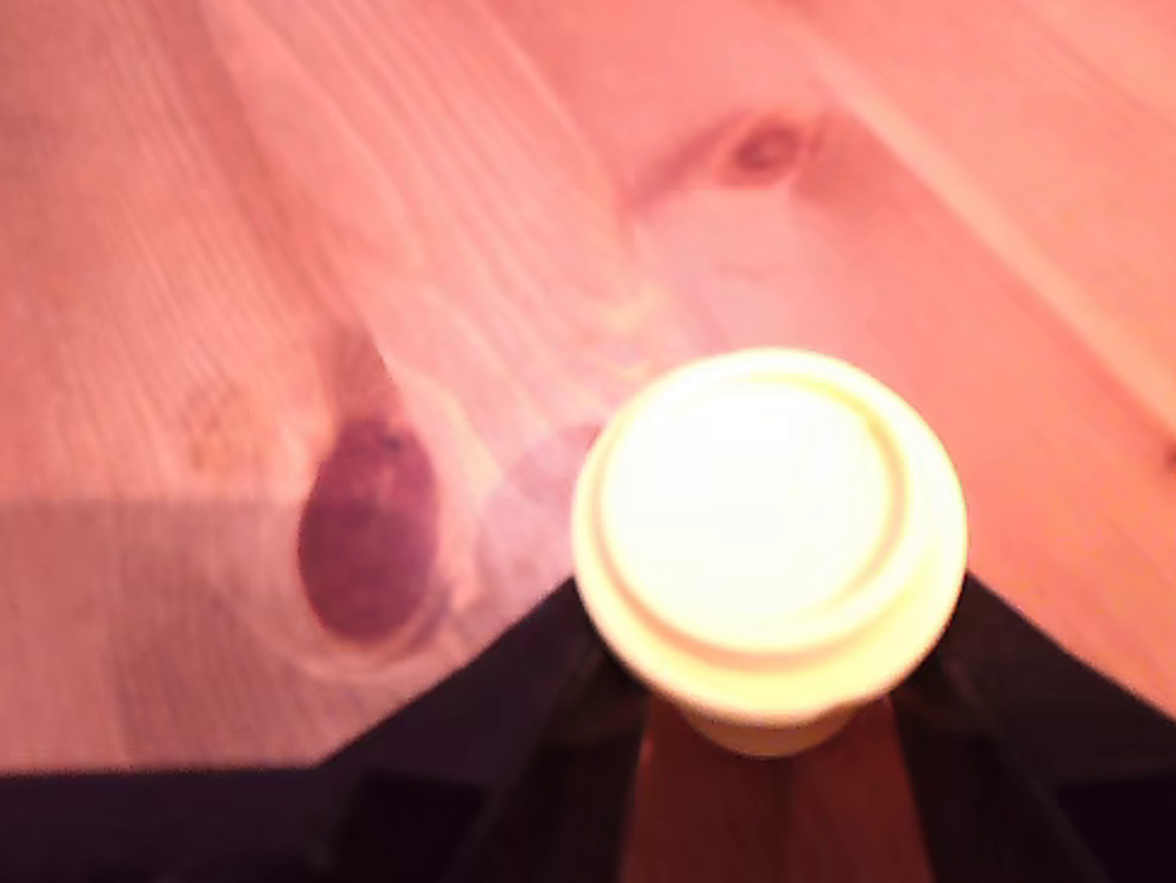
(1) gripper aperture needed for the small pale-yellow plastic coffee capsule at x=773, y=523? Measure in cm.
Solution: 3.4 centimetres
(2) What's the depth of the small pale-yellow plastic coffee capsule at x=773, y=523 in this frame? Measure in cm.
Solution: 9.3 centimetres
